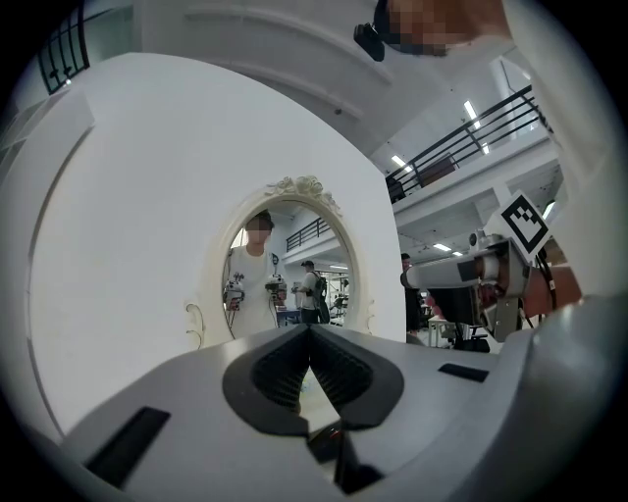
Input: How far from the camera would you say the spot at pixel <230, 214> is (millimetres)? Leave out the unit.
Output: 363
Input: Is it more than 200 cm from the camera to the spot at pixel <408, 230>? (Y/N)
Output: Y
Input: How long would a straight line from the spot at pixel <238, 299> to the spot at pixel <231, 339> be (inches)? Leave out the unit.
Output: 4.0
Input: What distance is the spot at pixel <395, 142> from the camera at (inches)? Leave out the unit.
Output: 144.9
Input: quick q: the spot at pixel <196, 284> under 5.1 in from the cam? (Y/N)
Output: N
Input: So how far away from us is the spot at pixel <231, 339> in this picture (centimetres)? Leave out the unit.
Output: 29.8
